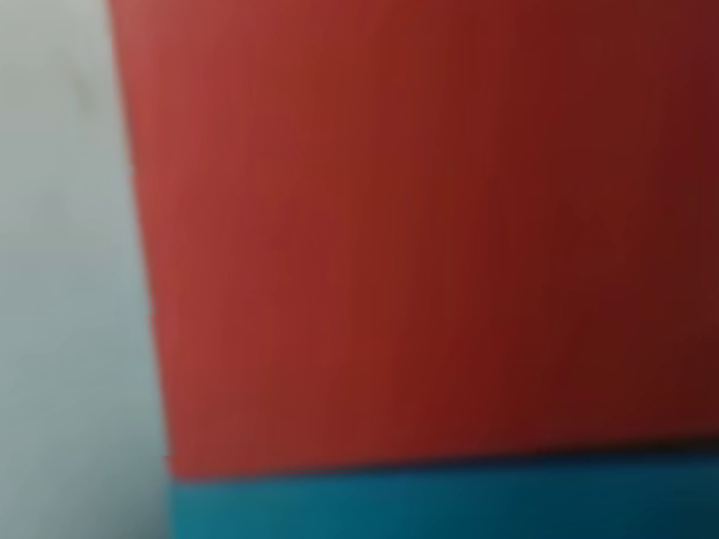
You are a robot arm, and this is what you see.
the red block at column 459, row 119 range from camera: 85 mm.
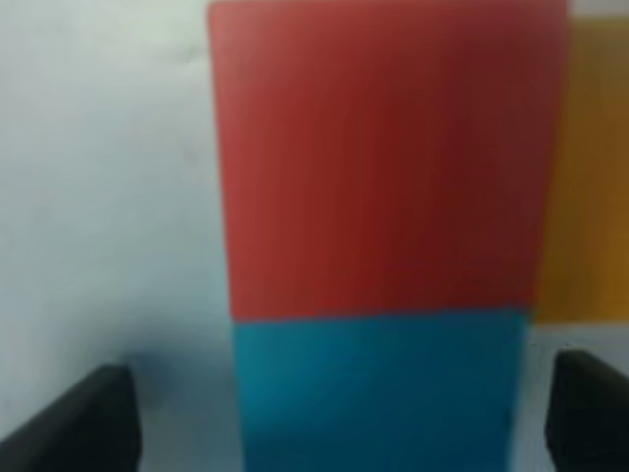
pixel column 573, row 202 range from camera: 111 mm.
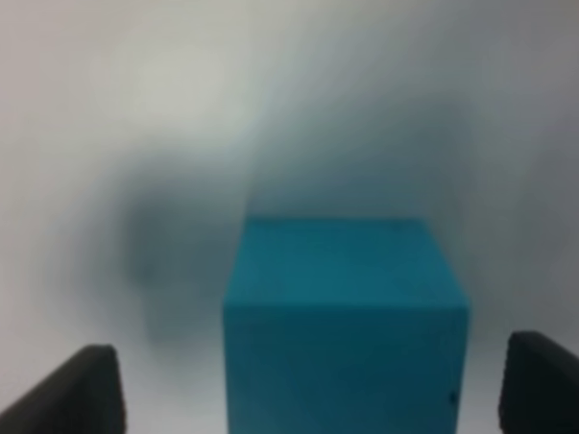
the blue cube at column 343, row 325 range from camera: 94 mm.
